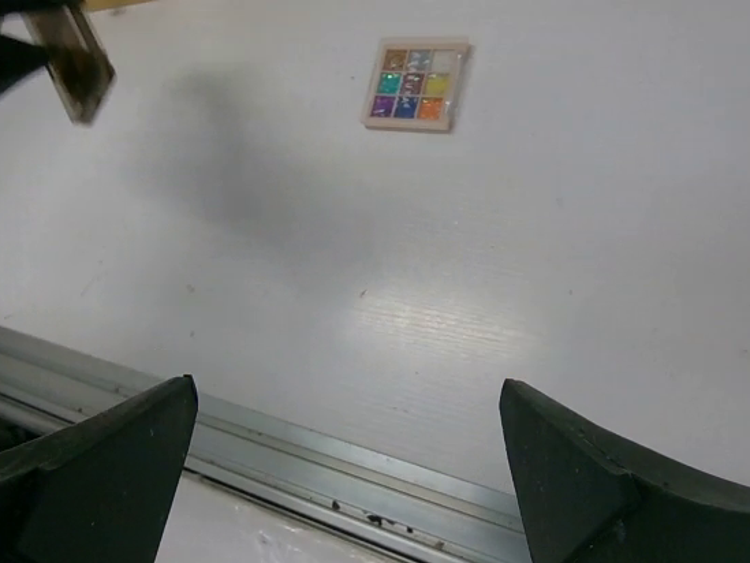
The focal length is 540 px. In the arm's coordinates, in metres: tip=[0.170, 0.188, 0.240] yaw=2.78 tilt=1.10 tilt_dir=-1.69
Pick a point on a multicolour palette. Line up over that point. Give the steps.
Multicolour palette: pixel (413, 88)
Where the gripper would land: (503, 409)
Offset right in the picture ≈ -0.057 m
Offset up in the picture ≈ 0.240 m
Picture right, in the arm's axes = (cos(yaw), sin(yaw)) = (cos(2.78), sin(2.78)) = (-0.935, 0.354)
Picture up, in the arm's axes = (-sin(yaw), cos(yaw)) = (-0.354, -0.935)
Move = offset right × picture right + offset up × picture up = -0.057 × (-0.935, 0.354) + 0.240 × (-0.354, -0.935) = (-0.032, -0.245) m
Target = tip + move = (0.170, 0.188) + (-0.032, -0.245) = (0.138, -0.057) m
Distance to move = √((-0.032)² + (-0.245)²) = 0.247 m
Lined up before moving (within 0.02 m)? 0.247 ≥ 0.02, so no
